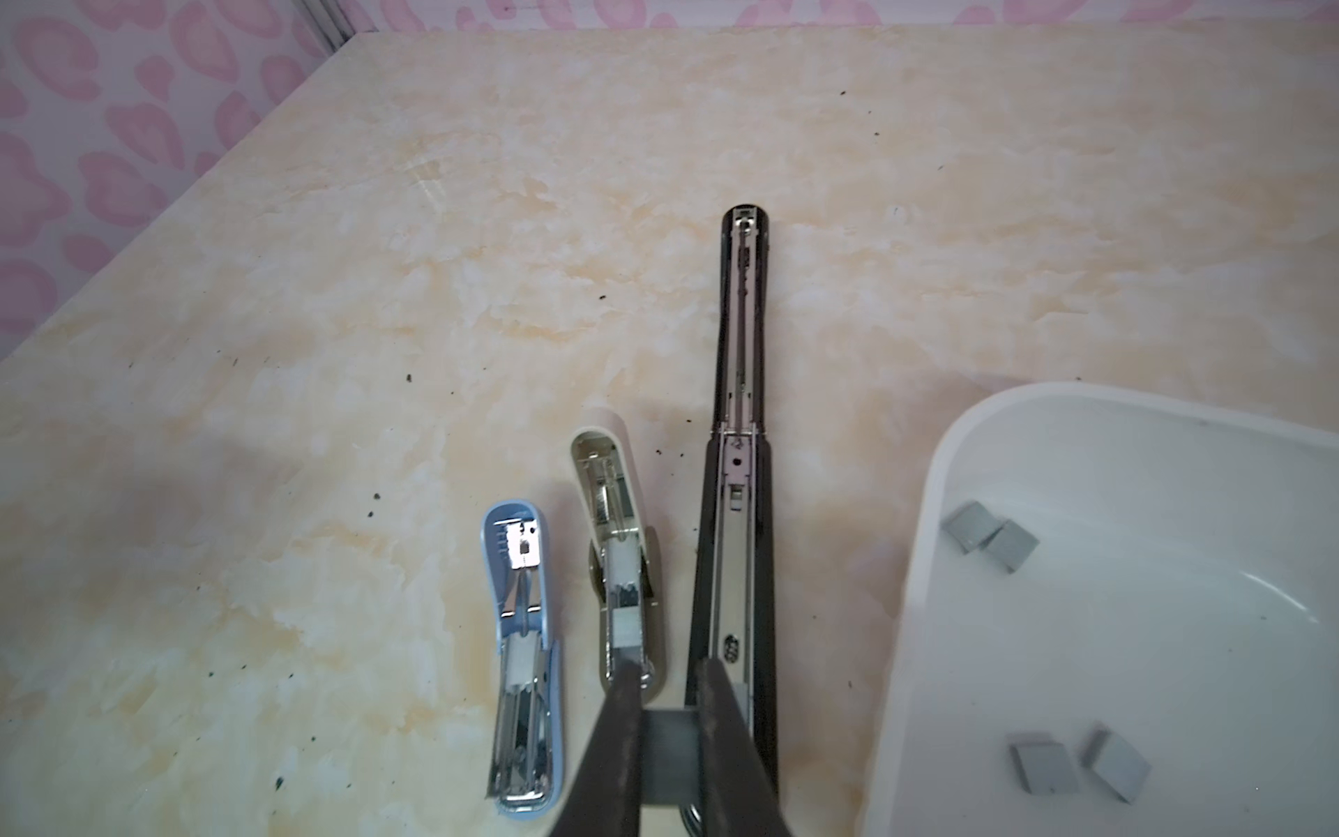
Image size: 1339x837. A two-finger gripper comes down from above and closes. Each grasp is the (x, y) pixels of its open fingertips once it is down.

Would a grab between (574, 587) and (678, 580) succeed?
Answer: Yes

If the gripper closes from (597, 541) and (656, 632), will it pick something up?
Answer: No

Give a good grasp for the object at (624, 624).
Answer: [[582, 588], [672, 569]]

